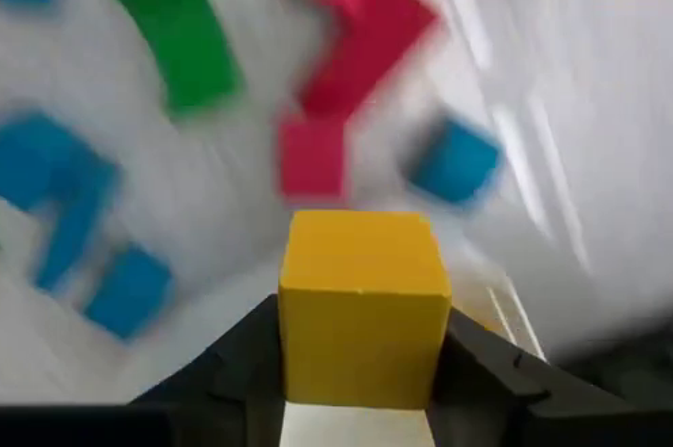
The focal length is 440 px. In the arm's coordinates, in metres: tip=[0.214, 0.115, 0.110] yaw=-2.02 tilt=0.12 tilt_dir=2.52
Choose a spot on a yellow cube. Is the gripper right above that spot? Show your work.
Yellow cube: pixel (361, 306)
Spot straight below the gripper: (352, 312)
Offset right in the image ≈ -0.001 m
Offset up in the image ≈ 0.021 m
Image right, in the arm's axes = (cos(yaw), sin(yaw)) = (cos(-2.02), sin(-2.02)) = (-0.434, -0.901)
Image up, in the arm's axes = (-sin(yaw), cos(yaw)) = (0.901, -0.434)
Move = offset right · image right + offset up · image up = -0.001 · (-0.434, -0.901) + 0.021 · (0.901, -0.434) = (0.019, -0.008) m
Goal = tip + move = (0.214, 0.115) + (0.019, -0.008) = (0.233, 0.107) m
Distance to move = √(0.019² + (-0.008)²) = 0.021 m
Lined up (within 0.02 m)? 0.021 ≥ 0.02, so no
